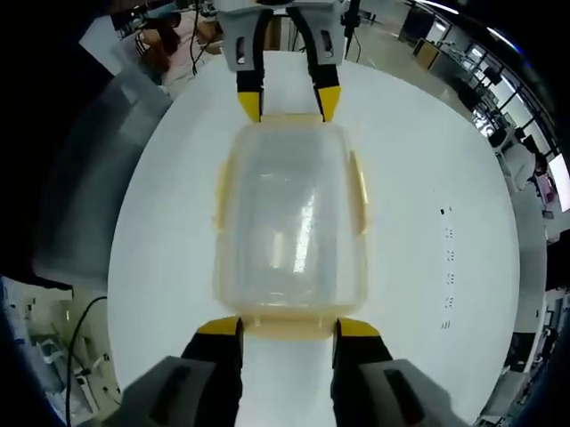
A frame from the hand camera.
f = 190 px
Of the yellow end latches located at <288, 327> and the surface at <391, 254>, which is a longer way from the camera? The surface at <391, 254>.
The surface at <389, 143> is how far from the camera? 292 mm.
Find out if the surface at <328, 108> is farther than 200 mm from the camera No.
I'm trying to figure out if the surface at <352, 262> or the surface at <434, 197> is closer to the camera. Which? The surface at <352, 262>.
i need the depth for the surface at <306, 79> 334 mm.
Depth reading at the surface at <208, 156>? 265 mm.
